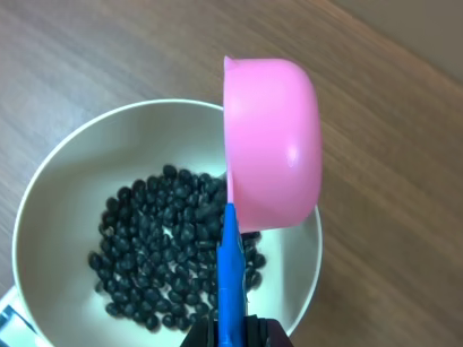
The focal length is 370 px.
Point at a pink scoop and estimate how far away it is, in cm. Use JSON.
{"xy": [272, 130], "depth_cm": 12.5}
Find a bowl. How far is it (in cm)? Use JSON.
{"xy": [156, 133], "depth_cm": 24.8}
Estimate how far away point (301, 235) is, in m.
0.225
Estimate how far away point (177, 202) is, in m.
0.265
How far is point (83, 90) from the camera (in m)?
0.344
